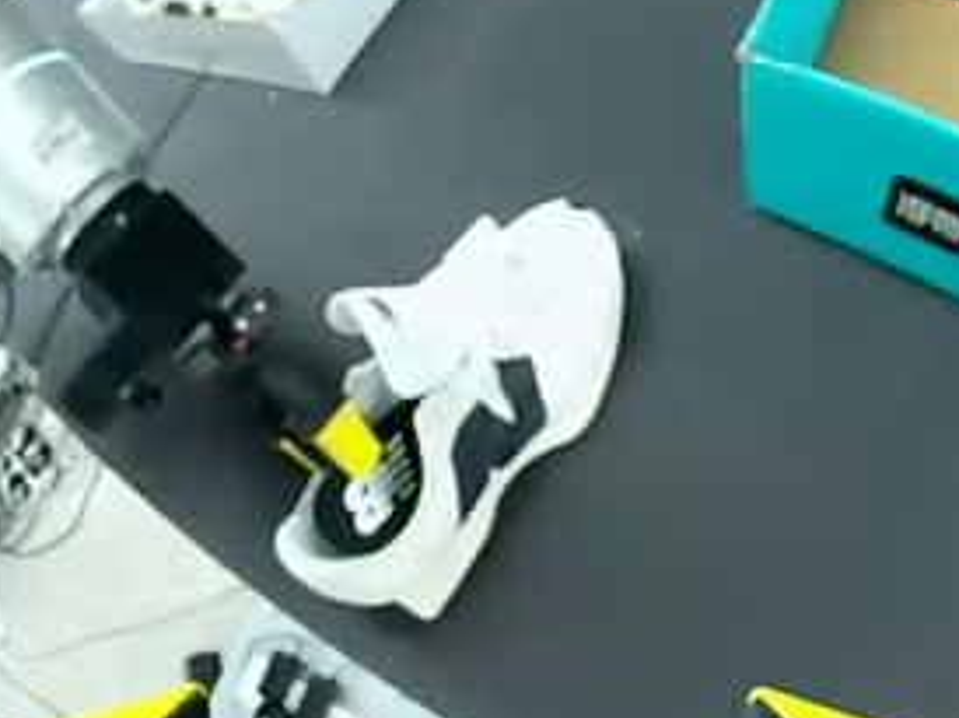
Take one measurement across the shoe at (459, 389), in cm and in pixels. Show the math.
Actual span ≈ 23.7 cm
Edges: (409, 608), (496, 229)
Span in the image = √((496 - 409)² + (608 - 229)²) = 389 px
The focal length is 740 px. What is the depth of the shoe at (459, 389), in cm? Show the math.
Distance from the camera = focal length · actual span / span in the image = 740 · 23.7 / 389 = 45.1 cm
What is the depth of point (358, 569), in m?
0.401
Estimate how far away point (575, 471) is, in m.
0.473
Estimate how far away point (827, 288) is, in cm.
44.5
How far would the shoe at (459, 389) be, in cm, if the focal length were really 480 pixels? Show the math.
Distance from the camera = focal length · actual span / span in the image = 480 · 23.7 / 389 = 29.2 cm
